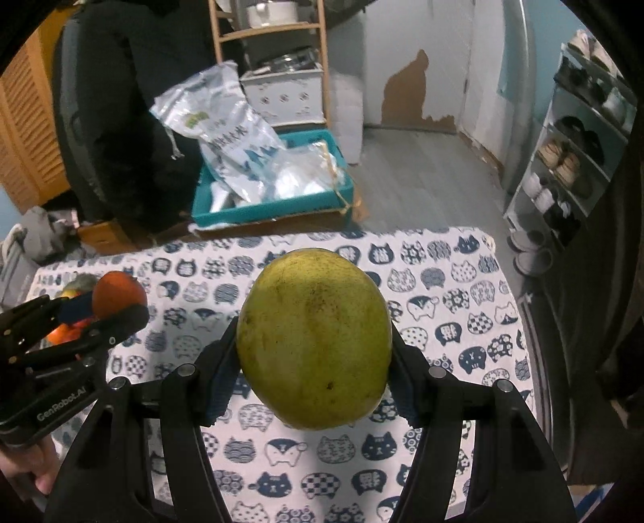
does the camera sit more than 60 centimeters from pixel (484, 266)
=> nope
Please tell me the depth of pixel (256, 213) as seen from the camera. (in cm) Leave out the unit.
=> 49.6
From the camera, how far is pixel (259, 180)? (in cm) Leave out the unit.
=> 53.4
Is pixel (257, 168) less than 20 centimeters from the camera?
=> nope
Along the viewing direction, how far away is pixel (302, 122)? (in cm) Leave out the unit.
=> 64.0
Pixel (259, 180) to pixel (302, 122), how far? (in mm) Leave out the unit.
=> 258
